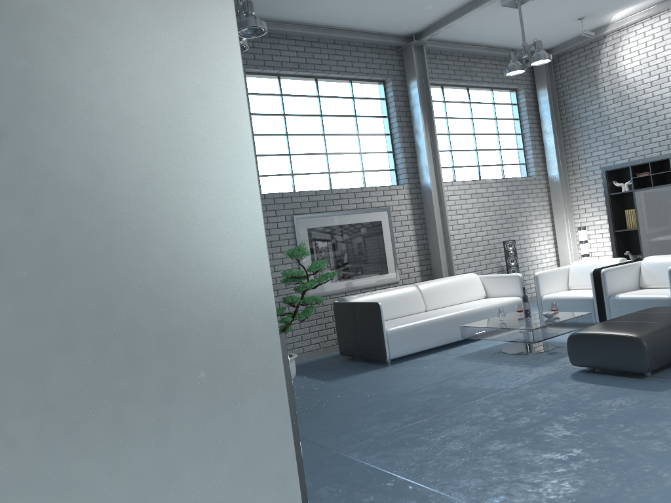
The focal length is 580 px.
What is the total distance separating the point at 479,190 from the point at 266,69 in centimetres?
373

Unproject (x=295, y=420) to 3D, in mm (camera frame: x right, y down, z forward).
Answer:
(-101, 423, 1456)

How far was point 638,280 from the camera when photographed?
6.43 metres

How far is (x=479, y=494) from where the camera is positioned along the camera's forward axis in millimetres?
2748

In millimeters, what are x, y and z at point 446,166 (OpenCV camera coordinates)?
(1665, -1282, 8711)

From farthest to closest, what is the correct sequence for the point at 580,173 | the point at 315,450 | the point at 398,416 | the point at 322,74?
the point at 580,173, the point at 322,74, the point at 398,416, the point at 315,450

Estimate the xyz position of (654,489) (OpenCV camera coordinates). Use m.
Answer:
(1.40, 1.05, 2.56)

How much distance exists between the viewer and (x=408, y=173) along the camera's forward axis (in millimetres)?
8030

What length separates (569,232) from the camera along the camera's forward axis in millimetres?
9549

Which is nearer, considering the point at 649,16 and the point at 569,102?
the point at 649,16

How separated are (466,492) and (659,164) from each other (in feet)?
22.7

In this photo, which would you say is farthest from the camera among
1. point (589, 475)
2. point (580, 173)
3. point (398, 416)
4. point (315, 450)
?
point (580, 173)

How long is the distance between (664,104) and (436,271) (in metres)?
4.03

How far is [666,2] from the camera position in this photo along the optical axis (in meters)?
7.84

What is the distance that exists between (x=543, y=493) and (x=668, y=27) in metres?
7.75

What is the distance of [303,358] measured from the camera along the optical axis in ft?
22.7

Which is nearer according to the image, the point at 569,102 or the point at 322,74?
the point at 322,74

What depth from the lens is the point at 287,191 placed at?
720 cm

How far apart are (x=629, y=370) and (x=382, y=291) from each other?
2994mm

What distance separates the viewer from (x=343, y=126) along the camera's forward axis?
305 inches

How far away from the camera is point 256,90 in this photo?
7.07 m

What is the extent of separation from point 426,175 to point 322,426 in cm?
458
